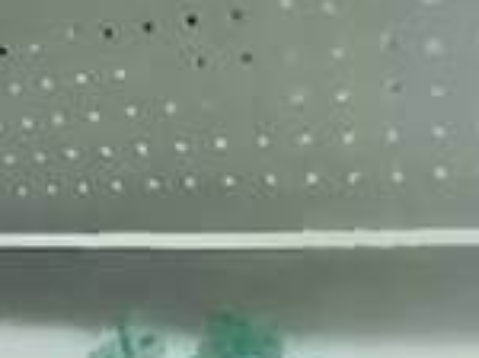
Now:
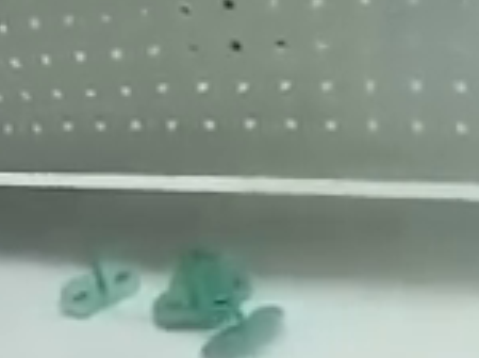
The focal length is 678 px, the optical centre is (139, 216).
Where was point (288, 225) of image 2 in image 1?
[311, 278]
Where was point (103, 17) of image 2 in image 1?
[116, 73]
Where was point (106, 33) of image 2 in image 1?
[118, 89]
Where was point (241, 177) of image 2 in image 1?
[259, 230]
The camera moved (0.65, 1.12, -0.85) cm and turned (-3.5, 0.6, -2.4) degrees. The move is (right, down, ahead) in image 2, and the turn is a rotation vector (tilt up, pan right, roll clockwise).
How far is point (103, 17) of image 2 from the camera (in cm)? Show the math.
Match in image 1: (116, 73)
Lens distortion: too large to triangulate
Depth ≈ 40.1 cm
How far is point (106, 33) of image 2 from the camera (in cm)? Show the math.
Match in image 1: (118, 89)
Lens distortion: too large to triangulate
Depth ≈ 40.7 cm
